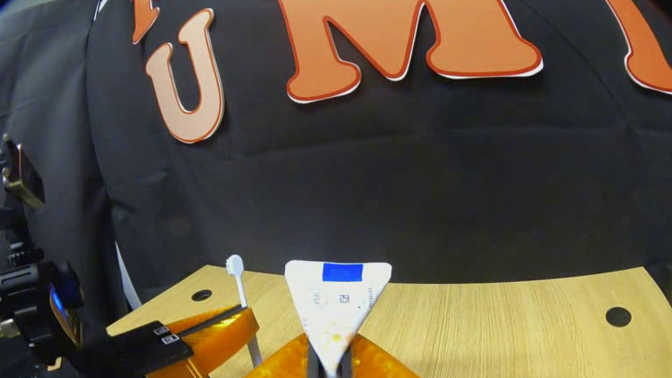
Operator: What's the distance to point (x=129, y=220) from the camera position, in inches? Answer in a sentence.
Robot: Seen from the camera, point (x=129, y=220) lies at a depth of 25.1 inches.
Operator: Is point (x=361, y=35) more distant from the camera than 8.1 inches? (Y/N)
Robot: Y
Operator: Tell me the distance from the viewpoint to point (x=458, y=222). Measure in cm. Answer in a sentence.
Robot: The camera sees point (x=458, y=222) at a depth of 38.7 centimeters.
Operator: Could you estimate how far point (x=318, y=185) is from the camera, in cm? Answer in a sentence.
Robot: From where the picture was taken, point (x=318, y=185) is about 46.3 centimeters away.
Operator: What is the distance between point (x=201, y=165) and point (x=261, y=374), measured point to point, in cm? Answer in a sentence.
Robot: A straight line from point (x=201, y=165) to point (x=261, y=374) would be 56.5 centimeters long.
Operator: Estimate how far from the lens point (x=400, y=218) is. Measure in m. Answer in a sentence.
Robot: Point (x=400, y=218) has a depth from the camera of 0.425 meters.
